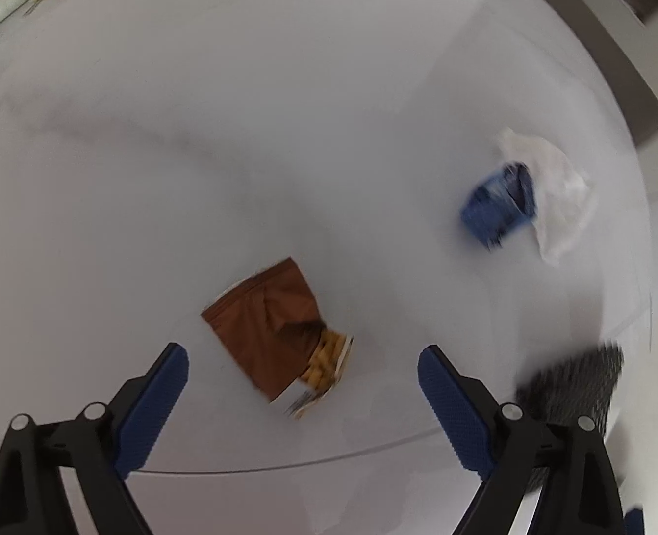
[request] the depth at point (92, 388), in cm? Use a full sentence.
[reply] The camera is separated from point (92, 388) by 11.9 cm.
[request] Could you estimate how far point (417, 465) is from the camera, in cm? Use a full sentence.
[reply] From the lens, point (417, 465) is about 14.8 cm away.
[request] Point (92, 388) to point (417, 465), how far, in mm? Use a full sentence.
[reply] Taking depth into account, point (92, 388) and point (417, 465) are 194 mm apart.
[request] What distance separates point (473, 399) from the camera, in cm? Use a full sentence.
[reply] In camera coordinates, point (473, 399) has a depth of 7.6 cm.
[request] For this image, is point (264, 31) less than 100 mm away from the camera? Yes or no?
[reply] no
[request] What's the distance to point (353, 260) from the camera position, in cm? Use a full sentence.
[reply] The distance between the lens and point (353, 260) is 15.4 cm.
